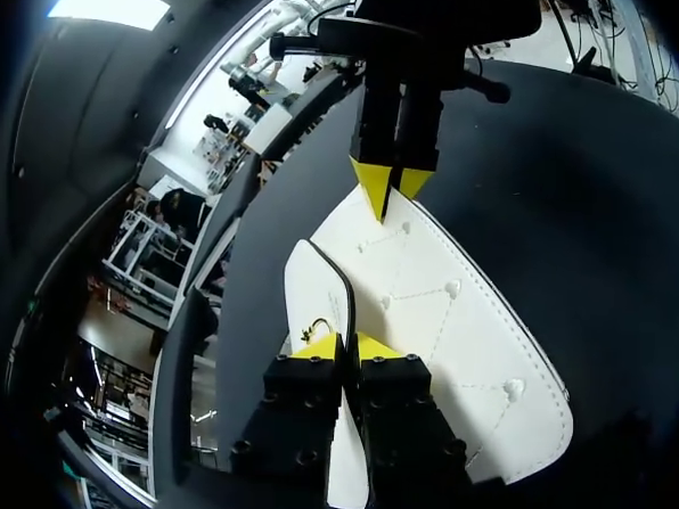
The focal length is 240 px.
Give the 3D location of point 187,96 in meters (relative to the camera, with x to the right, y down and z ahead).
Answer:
(-3.274, -3.345, 3.535)

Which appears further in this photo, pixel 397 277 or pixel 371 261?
pixel 371 261

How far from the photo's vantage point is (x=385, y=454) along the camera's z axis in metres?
0.047

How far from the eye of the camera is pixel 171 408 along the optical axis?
567mm

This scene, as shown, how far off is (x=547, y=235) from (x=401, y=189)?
0.350 ft

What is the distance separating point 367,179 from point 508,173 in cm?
12.3

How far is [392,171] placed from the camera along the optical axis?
0.145 meters

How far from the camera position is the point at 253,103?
12.407ft

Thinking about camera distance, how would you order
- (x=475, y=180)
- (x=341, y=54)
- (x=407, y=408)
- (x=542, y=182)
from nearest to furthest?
(x=407, y=408), (x=341, y=54), (x=542, y=182), (x=475, y=180)

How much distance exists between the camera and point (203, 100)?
372.9 cm

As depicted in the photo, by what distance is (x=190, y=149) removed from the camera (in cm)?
444.6

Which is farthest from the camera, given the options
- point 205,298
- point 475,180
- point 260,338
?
point 205,298

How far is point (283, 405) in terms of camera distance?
68mm

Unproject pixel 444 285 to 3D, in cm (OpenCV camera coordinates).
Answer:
(5.0, 1.5, 10.6)

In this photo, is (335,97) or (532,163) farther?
(335,97)

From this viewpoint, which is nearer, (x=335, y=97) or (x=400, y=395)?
(x=400, y=395)

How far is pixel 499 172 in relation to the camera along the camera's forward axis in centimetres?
16.1

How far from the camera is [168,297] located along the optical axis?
2.408 m

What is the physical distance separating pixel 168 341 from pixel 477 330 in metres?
1.532

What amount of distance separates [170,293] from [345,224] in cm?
319.7

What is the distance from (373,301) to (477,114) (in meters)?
0.240

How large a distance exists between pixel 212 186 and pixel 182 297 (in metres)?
4.547

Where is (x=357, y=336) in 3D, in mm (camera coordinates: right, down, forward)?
(8, 40, 113)
